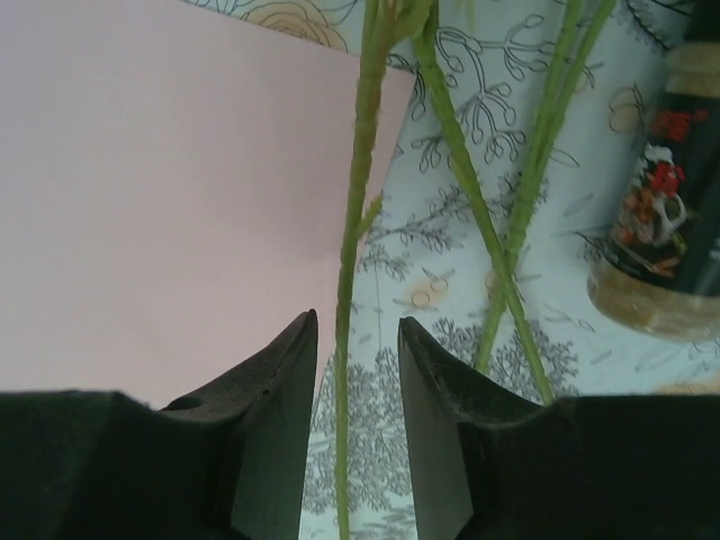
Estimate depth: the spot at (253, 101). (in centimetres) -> 14.3 centimetres
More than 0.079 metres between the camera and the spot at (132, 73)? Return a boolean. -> true
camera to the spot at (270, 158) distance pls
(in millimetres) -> 150 millimetres
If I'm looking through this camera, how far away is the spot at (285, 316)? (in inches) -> 6.9 inches
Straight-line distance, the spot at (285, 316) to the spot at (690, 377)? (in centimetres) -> 16.6 centimetres
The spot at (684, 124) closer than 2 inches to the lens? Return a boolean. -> false
